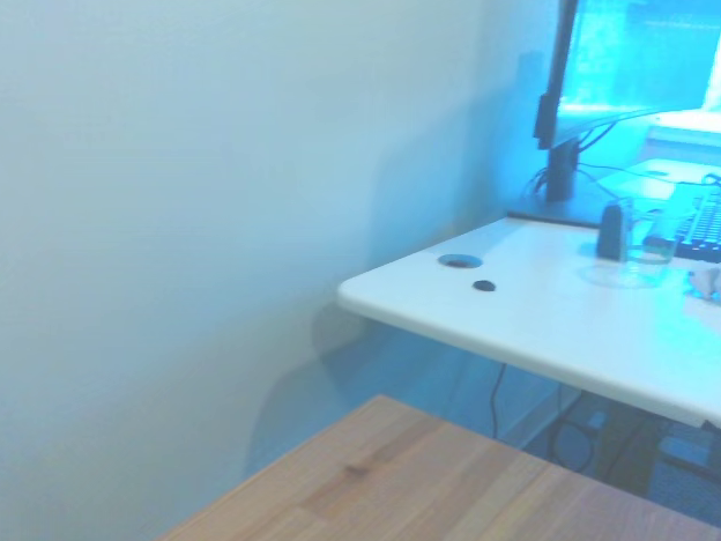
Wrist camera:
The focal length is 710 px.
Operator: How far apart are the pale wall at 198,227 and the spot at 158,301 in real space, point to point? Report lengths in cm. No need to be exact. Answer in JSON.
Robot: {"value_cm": 9}
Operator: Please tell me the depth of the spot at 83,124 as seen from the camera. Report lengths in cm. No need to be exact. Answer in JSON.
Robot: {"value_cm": 65}
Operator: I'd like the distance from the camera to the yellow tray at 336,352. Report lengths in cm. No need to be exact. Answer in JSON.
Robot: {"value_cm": null}
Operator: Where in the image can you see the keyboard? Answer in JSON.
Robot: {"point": [706, 227]}
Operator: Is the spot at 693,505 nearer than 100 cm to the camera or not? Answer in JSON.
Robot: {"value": false}
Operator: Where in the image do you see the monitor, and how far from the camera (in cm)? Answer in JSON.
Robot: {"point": [638, 52], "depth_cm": 113}
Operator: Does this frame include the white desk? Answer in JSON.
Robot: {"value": true}
